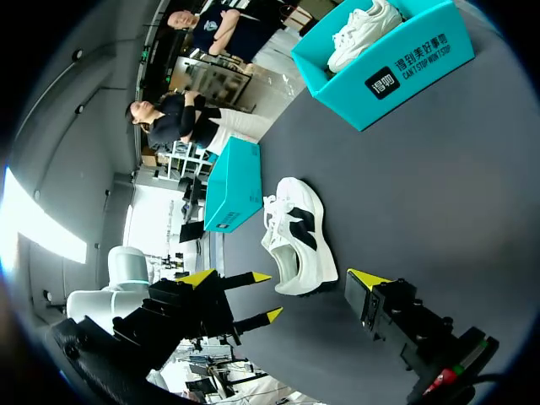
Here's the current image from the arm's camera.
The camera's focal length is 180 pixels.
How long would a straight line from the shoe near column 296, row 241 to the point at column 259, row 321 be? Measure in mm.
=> 164
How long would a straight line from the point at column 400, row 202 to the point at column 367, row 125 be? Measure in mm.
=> 173
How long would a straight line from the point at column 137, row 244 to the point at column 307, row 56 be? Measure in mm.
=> 4802
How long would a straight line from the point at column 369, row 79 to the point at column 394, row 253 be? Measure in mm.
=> 290
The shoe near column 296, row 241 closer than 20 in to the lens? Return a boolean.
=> True
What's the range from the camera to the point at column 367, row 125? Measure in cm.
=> 30.9
